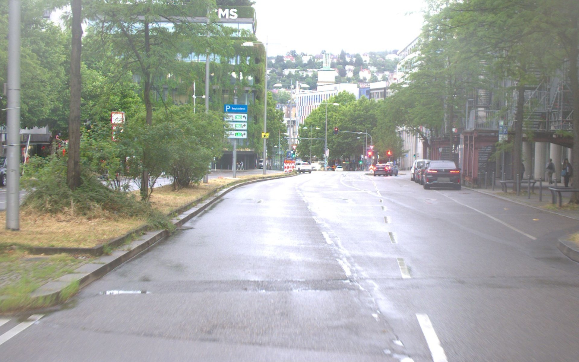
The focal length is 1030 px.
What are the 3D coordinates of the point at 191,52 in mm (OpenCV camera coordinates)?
(-2911, -3776, 31387)

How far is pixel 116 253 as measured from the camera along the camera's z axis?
1564 centimetres

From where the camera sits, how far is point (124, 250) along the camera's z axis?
16.7m

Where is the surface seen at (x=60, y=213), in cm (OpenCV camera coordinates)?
(-461, 72, 2098)

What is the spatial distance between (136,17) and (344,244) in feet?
47.9

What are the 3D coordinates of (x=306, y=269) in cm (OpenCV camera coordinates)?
(29, 136, 1537)

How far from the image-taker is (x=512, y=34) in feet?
114

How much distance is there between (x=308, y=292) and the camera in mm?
12498

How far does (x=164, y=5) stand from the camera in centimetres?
2944

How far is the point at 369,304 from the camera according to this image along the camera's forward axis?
11.4 metres

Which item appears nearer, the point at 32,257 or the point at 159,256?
the point at 32,257

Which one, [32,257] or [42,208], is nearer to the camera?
[32,257]

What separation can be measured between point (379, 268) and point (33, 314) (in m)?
6.31

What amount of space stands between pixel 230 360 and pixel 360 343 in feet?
4.08

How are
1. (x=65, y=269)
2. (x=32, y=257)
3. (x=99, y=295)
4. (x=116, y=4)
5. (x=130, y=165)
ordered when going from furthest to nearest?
(x=116, y=4)
(x=130, y=165)
(x=32, y=257)
(x=65, y=269)
(x=99, y=295)

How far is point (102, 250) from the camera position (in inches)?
600

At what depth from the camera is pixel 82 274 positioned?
13.3 metres

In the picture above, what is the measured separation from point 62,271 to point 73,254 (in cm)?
157

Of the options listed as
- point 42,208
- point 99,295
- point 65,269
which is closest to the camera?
point 99,295

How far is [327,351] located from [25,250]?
7612 mm

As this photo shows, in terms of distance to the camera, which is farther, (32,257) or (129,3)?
(129,3)

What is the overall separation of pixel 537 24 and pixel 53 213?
50.6 feet

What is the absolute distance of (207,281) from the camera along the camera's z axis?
13882mm
